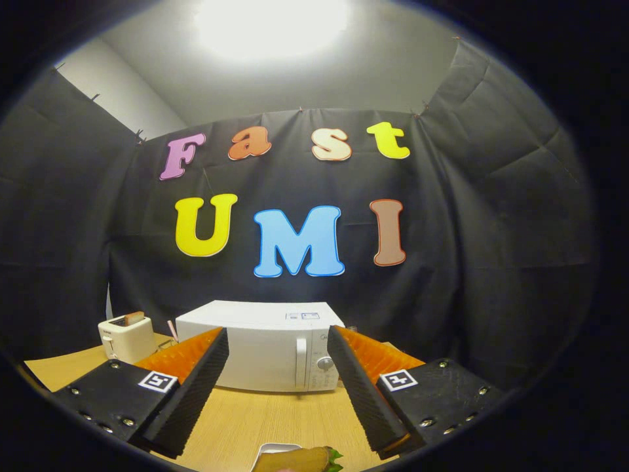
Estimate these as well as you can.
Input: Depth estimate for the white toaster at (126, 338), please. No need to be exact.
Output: Roughly 37 centimetres
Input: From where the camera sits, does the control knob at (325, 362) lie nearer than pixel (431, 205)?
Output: Yes
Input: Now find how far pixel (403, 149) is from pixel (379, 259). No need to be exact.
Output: Roughly 65 centimetres
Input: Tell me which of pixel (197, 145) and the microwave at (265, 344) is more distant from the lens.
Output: Pixel (197, 145)
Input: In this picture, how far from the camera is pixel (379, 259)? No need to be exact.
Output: Roughly 83 centimetres
